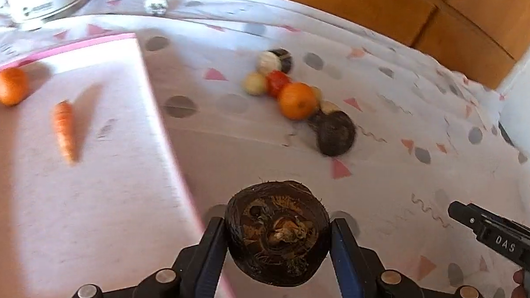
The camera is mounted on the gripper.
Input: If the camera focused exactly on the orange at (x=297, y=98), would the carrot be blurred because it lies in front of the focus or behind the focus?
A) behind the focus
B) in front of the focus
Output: B) in front of the focus
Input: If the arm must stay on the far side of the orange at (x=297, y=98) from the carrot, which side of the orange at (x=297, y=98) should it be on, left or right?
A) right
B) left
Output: A) right
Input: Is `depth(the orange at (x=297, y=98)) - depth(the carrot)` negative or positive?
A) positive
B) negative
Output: A) positive
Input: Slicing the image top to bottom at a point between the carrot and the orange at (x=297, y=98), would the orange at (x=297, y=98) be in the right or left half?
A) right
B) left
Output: A) right
